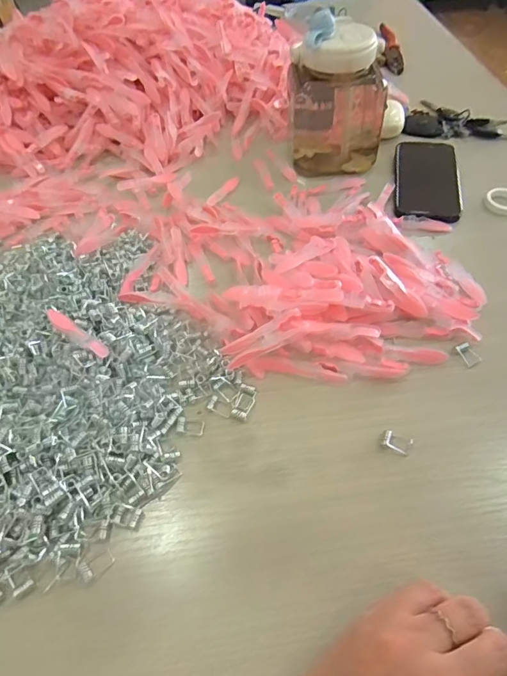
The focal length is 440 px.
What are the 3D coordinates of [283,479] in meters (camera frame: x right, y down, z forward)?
(0.023, 0.109, 0.337)

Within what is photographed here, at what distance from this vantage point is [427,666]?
21.1 cm

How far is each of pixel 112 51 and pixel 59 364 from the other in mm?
516

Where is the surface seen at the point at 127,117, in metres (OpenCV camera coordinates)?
(-0.177, -0.310, 0.614)

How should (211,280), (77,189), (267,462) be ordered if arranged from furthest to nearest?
(77,189) → (211,280) → (267,462)

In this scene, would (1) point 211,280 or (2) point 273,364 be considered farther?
(1) point 211,280

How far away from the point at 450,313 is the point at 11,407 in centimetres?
39.6

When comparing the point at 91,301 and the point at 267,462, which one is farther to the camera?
the point at 91,301

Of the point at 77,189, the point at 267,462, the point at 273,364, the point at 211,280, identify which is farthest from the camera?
the point at 77,189

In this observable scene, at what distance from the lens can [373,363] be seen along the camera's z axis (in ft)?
1.26

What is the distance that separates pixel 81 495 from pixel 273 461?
146 millimetres

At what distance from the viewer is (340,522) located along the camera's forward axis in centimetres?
31.6

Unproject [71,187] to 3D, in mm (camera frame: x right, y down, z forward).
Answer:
(-238, -197, 569)

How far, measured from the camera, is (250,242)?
49.3 cm

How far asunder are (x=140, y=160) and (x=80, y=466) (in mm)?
429

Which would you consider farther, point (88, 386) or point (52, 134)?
point (52, 134)

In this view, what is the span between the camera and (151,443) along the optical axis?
0.35 m

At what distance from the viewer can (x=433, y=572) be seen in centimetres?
29.3

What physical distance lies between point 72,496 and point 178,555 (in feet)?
0.29

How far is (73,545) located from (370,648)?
0.21 meters

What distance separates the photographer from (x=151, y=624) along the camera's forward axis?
0.28m

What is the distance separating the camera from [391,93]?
2.230ft

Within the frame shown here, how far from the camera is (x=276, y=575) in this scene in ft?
0.99
